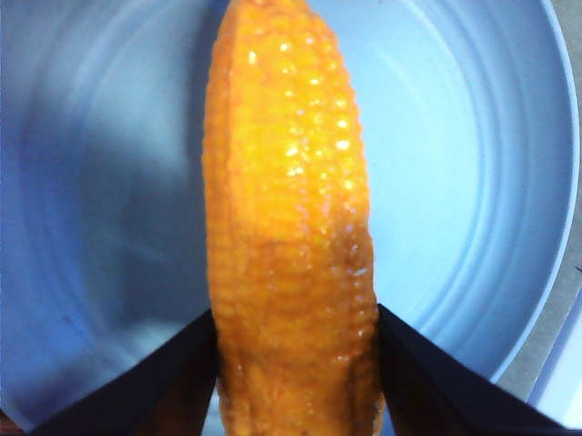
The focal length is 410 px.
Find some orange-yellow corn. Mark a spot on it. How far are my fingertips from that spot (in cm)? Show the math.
Where the fingertips would meet: at (301, 317), depth ≈ 12.3 cm
Orange-yellow corn: at (294, 300), depth ≈ 9.7 cm
Ahead = object depth − fingertip depth = 9.7 − 12.3 = -2.6 cm
Right of the fingertips ≈ -0.2 cm
Down from the fingertips ≈ -1.0 cm
Distance = √(ahead² + right² + down²) = √((-2.6)² + (-0.2)² + (-1.0)²) = 2.8 cm
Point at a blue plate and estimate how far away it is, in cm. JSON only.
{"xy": [464, 84], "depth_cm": 16.9}
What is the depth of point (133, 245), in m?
0.130
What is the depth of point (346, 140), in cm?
10.6
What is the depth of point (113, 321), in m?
0.129
